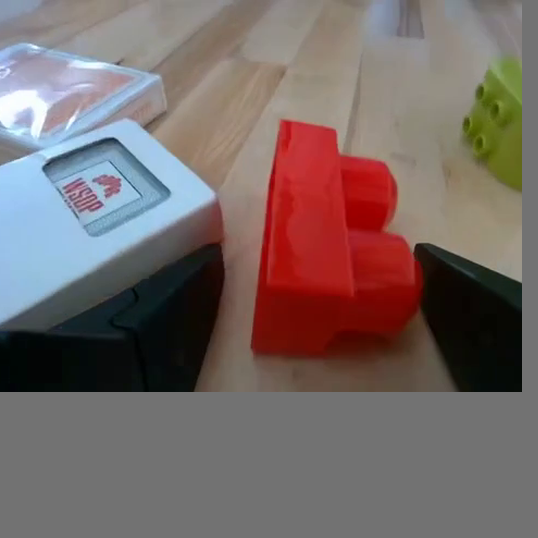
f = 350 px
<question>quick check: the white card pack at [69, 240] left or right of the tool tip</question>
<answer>Left</answer>
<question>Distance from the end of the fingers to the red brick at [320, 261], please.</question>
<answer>3.4 cm</answer>
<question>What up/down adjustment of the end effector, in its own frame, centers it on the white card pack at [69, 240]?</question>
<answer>Up 1.4 cm</answer>
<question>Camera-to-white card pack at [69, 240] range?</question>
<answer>9.2 cm</answer>
